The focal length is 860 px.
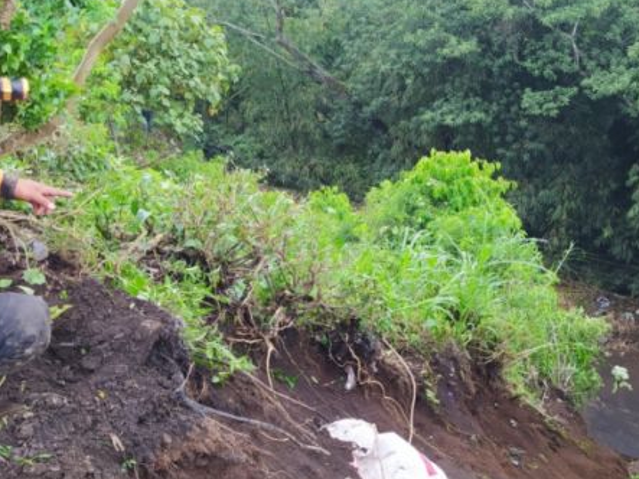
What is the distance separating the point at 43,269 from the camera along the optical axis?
11.8 feet

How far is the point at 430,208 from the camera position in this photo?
8965 mm

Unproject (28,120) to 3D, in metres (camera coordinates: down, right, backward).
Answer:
(-0.53, -1.29, -3.80)

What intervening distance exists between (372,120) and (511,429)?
55.8 feet

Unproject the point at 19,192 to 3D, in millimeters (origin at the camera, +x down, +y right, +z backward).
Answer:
(-166, -1064, -3052)

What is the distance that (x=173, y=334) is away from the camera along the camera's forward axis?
3306 millimetres

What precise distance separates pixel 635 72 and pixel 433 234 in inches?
345

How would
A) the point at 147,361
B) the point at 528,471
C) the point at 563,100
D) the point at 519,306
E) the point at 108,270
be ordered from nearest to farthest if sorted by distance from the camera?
the point at 147,361 → the point at 108,270 → the point at 528,471 → the point at 519,306 → the point at 563,100

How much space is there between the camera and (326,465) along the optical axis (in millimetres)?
3474

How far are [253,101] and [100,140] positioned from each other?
1737 cm

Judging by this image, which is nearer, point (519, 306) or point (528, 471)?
point (528, 471)

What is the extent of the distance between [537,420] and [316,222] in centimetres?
226

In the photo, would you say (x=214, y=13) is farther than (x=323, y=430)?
Yes

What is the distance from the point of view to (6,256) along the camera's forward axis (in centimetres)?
358

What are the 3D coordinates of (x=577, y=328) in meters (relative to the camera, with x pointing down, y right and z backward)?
(0.76, 2.22, -7.46)

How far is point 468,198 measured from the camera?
9.10m

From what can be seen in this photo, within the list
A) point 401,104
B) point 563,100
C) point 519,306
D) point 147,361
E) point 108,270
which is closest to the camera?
point 147,361

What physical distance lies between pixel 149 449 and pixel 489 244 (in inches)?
184

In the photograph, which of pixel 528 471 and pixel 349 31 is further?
pixel 349 31

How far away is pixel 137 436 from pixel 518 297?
4317 millimetres

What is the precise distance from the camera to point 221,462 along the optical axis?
3.05 m

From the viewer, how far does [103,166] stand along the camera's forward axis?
5132mm

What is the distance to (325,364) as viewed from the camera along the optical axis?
444 centimetres
